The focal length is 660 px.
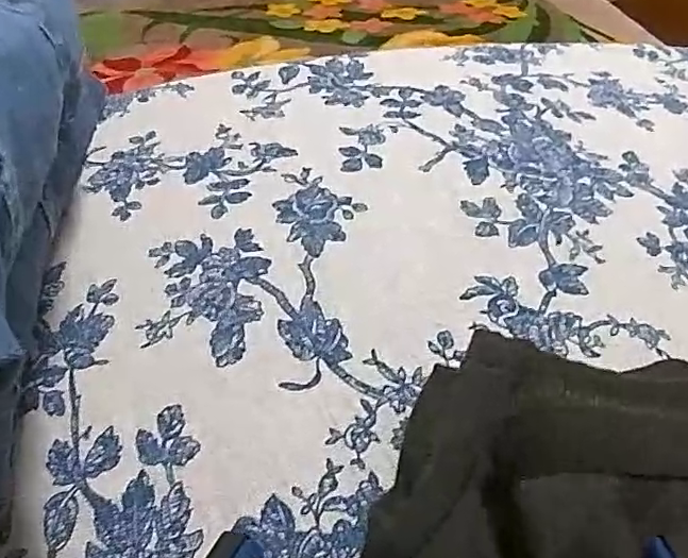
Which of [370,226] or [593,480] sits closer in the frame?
[593,480]

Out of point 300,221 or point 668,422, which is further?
point 300,221

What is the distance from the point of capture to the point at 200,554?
135 millimetres

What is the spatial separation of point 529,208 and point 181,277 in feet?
0.390

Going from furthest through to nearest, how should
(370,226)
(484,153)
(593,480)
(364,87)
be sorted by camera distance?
1. (364,87)
2. (484,153)
3. (370,226)
4. (593,480)

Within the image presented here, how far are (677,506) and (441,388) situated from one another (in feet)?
0.206

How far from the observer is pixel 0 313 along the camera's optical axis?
0.357 feet

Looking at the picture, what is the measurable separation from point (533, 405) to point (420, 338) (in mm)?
42

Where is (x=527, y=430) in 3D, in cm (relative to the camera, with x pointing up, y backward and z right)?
(-3.4, -14.3, 4.2)

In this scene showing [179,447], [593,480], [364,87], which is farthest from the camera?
[364,87]

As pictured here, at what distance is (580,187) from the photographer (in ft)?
0.769

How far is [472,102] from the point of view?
0.283m

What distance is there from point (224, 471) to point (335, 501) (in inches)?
1.09

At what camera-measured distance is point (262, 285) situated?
0.197 meters

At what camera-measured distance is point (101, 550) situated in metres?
0.136

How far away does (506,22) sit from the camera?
1099mm

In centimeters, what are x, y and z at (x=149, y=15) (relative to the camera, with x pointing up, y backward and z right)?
(50.1, -113.9, -37.6)

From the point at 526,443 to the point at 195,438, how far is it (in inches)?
3.16

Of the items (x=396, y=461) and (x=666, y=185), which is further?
(x=666, y=185)

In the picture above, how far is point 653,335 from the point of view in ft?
0.587

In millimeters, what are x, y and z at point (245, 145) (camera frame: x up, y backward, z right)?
(54, -258, -40)

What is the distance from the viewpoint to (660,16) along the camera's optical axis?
1.651 meters
